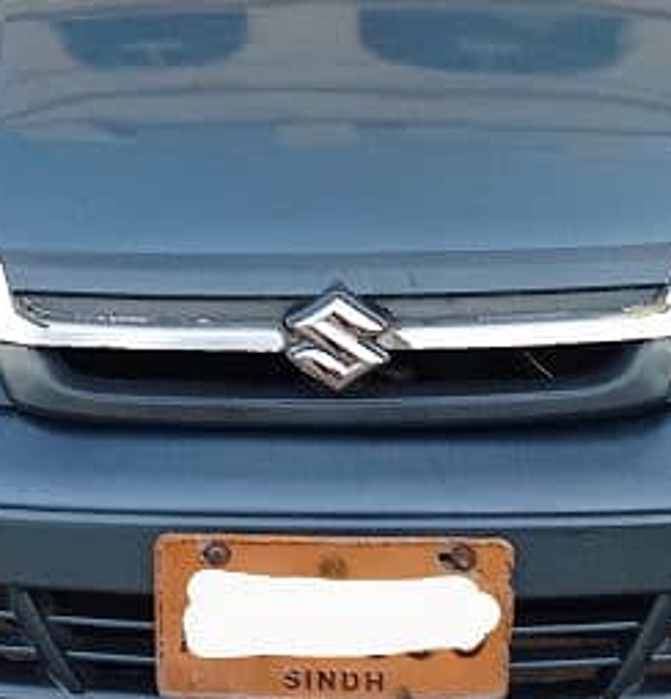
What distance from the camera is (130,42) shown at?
1.95m

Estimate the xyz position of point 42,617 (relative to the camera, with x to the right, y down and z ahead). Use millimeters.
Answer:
(-306, 277, 1657)

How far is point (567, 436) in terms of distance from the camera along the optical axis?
64.0 inches

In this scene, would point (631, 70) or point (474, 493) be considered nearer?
point (474, 493)

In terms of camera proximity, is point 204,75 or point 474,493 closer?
point 474,493

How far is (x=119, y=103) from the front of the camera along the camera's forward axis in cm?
182

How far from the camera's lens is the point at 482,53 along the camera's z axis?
1910 millimetres

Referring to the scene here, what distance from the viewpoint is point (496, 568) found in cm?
158

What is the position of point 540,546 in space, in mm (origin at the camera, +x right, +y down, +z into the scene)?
(205, 194, 1573)

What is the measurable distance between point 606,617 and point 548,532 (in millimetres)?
137

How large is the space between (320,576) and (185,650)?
17 centimetres

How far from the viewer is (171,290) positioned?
5.27 ft

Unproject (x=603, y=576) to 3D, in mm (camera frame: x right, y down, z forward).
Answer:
(270, 226, 1588)

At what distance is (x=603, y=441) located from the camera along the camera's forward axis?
1.62 meters

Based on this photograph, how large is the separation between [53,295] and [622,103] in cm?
70

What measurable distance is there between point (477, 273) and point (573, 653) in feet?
1.35

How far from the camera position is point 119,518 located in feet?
5.18

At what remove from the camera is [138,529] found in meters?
1.58

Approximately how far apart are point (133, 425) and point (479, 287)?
1.28 ft

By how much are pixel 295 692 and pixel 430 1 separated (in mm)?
930
